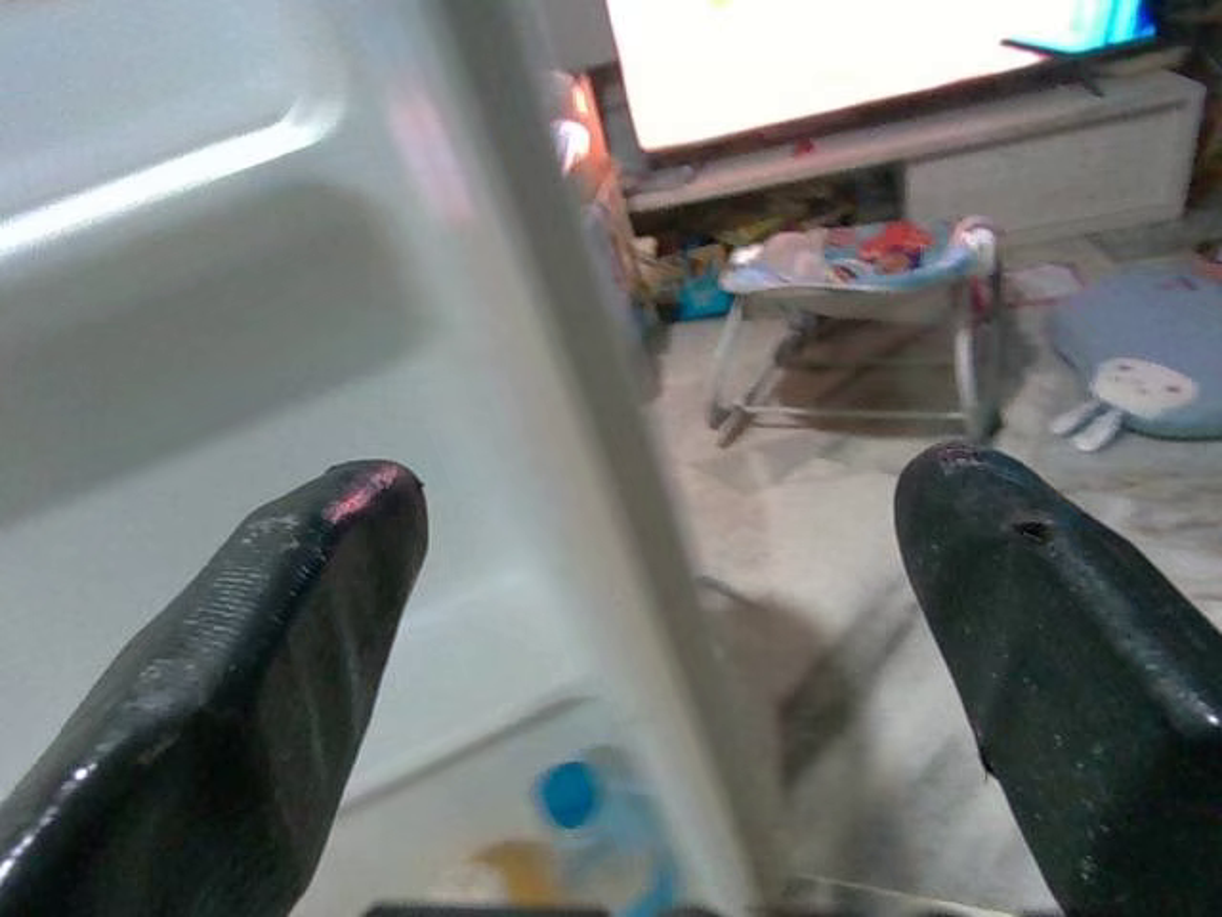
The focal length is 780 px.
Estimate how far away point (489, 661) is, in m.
0.302
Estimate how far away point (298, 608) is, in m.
0.067
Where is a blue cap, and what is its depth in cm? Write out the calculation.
Pixel: (575, 812)
Edge pixels: (543, 809), (598, 782)
Apparent size = √((598 − 543)² + (809 − 782)²) = 61 px
Actual size ≈ 2.9 cm
Distance = focal length × actual size ÷ apparent size = 780 × 2.9 ÷ 61 = 37.1 cm
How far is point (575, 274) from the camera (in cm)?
21.1
